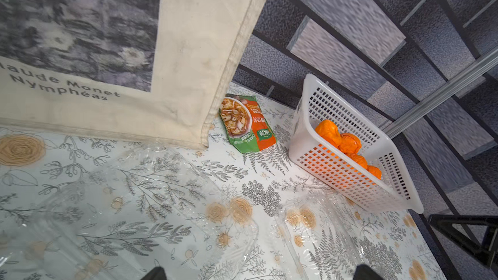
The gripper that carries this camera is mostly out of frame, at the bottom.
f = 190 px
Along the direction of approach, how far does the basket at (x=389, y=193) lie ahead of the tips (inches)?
10.4
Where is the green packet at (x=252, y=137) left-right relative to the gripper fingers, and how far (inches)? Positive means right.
-0.4
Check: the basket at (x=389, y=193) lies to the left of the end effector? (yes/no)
no
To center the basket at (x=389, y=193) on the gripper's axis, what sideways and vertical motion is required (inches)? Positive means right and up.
[10.6, -5.5]
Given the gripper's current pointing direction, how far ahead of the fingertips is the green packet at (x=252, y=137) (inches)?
12.7
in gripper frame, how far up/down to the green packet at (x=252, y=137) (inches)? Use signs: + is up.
-1.9
